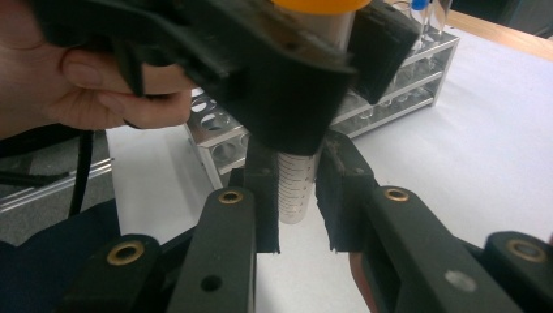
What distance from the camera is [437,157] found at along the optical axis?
24.9 centimetres

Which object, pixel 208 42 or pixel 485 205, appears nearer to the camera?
pixel 208 42

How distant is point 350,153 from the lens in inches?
3.36

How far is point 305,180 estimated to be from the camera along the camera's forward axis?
3.87 inches

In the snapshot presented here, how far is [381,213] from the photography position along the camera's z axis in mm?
67

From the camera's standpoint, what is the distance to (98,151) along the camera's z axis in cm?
124.6

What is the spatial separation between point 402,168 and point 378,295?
198 millimetres

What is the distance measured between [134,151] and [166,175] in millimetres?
55

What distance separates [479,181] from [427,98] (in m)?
0.099

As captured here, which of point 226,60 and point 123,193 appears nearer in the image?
point 226,60

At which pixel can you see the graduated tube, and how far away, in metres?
[296, 187], 0.101 metres

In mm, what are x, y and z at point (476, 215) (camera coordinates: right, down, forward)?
(148, 44, 207)

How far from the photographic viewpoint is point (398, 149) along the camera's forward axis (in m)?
0.260

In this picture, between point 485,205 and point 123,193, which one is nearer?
point 485,205

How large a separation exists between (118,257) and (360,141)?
243mm

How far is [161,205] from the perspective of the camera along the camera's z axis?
0.793 ft

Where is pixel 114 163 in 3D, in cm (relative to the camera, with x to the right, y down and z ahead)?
(-16.2, 0.7, 28.3)

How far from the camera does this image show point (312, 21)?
2.45 inches
